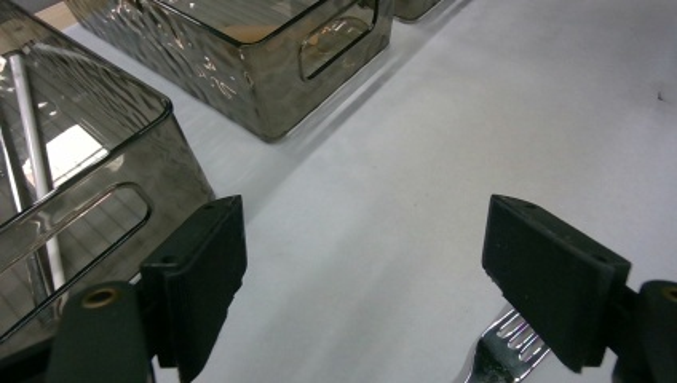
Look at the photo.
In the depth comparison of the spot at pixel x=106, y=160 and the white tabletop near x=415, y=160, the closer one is the spot at pixel x=106, y=160.
